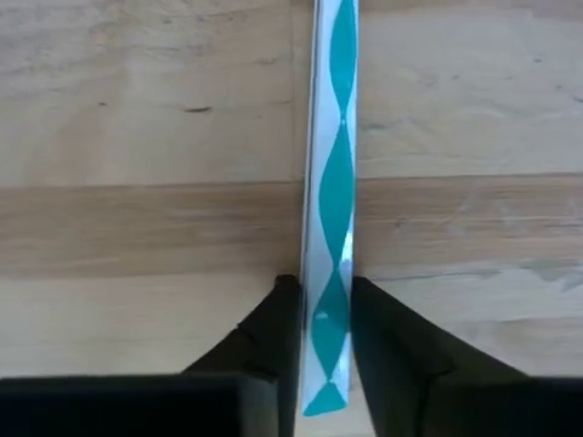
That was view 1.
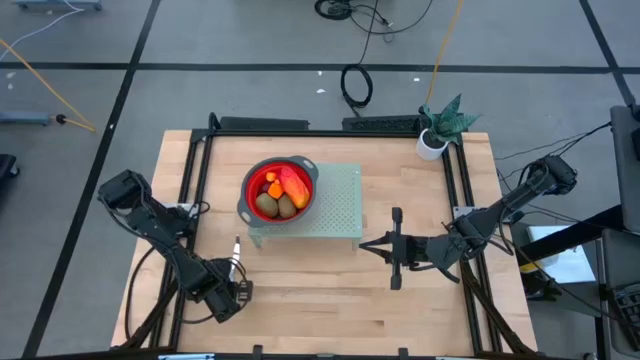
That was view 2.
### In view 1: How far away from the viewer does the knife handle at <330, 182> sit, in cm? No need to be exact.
8

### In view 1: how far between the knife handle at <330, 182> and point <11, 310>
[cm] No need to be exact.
8

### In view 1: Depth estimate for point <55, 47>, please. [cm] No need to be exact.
7

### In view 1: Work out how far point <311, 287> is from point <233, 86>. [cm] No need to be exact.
5

